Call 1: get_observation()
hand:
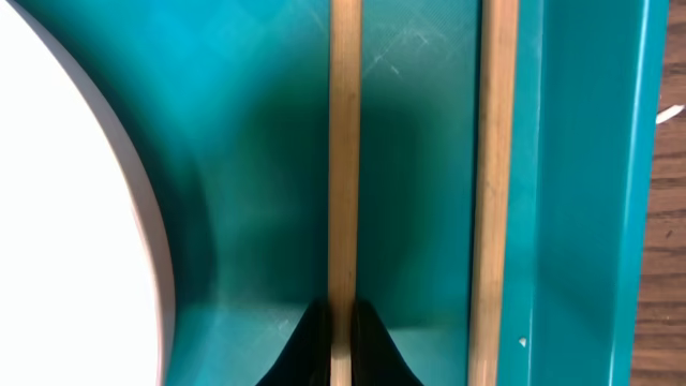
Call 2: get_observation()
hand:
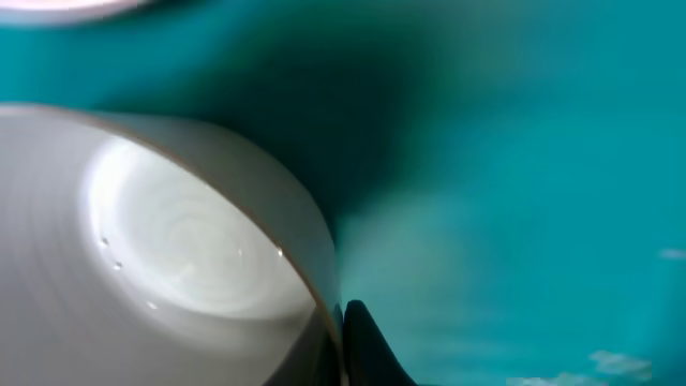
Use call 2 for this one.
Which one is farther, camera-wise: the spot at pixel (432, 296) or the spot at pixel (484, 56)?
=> The spot at pixel (432, 296).
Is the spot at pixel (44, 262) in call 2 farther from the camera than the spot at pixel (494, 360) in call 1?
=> Yep.
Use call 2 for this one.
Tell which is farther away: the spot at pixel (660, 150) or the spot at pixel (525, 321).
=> The spot at pixel (525, 321).
